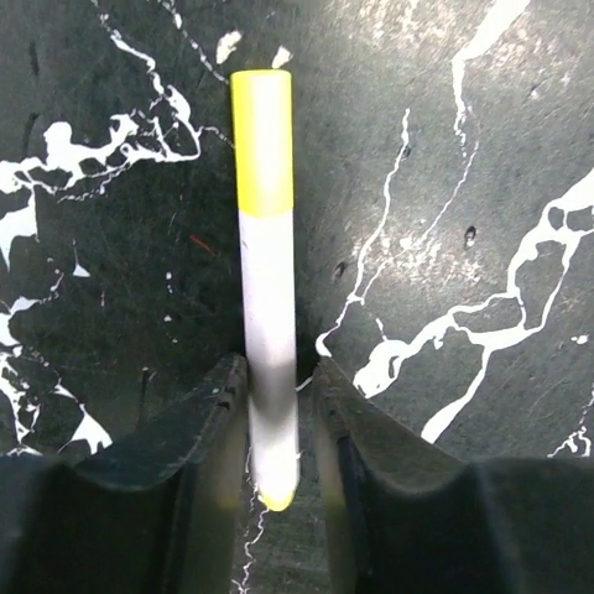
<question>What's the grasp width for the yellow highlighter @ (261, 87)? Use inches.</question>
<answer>~0.5 in.</answer>
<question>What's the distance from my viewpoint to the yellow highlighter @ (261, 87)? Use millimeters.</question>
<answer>~111 mm.</answer>
